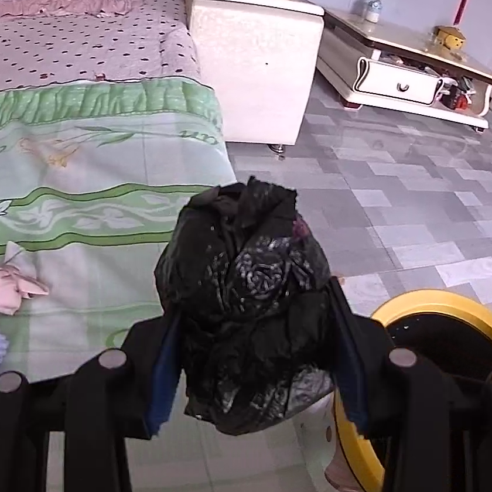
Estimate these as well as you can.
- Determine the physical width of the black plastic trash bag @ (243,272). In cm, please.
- About 4.3 cm across.
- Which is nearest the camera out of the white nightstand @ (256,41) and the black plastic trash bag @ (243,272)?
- It's the black plastic trash bag.
